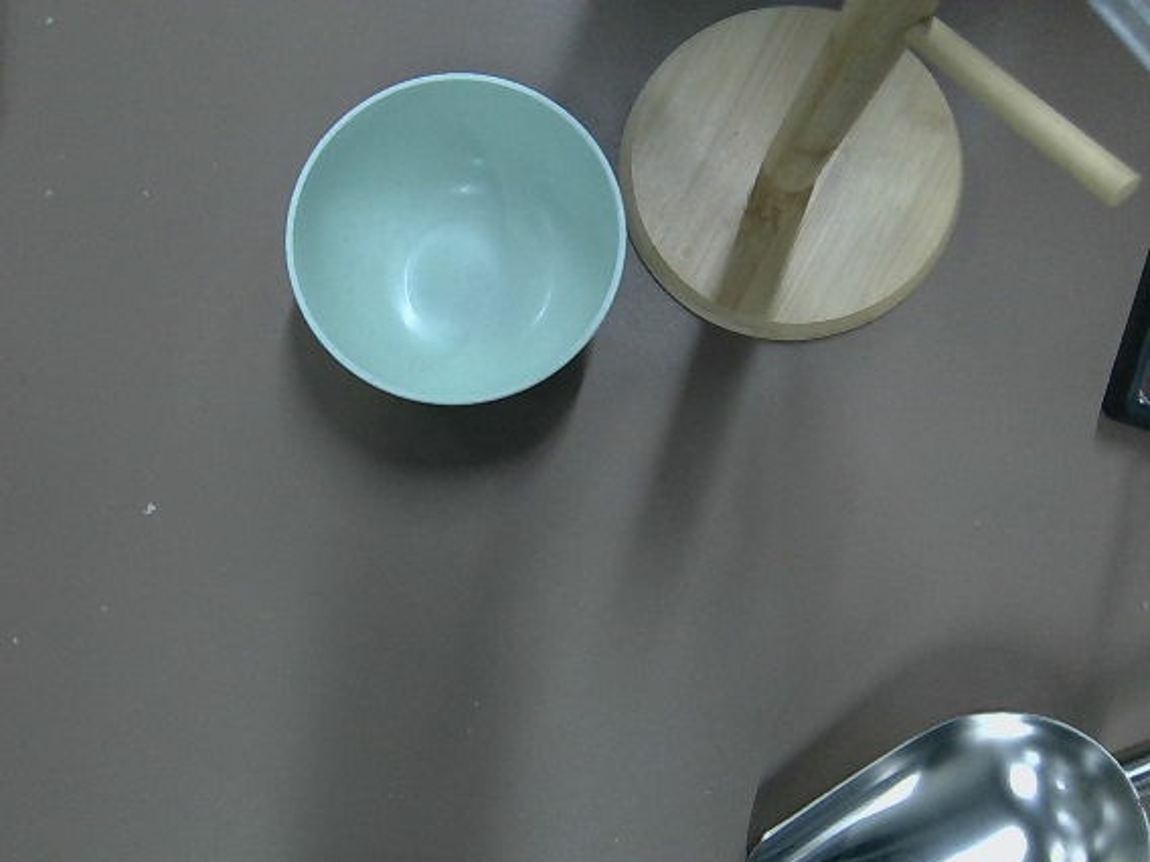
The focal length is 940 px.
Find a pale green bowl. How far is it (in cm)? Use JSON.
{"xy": [456, 237], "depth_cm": 41.7}
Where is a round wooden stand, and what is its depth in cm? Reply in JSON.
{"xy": [796, 175], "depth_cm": 39.1}
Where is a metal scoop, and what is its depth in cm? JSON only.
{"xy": [960, 850], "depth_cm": 37.8}
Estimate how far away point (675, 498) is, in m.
0.41
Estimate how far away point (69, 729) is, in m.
0.41
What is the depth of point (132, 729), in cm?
41.3
